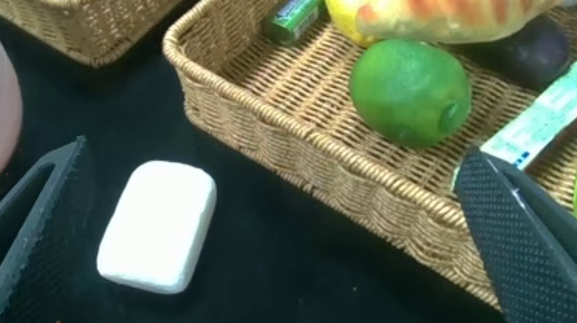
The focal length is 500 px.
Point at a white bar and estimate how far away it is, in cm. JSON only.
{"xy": [158, 223], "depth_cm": 32.2}
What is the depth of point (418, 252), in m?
0.298
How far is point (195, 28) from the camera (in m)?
0.358
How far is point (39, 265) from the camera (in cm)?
9.1
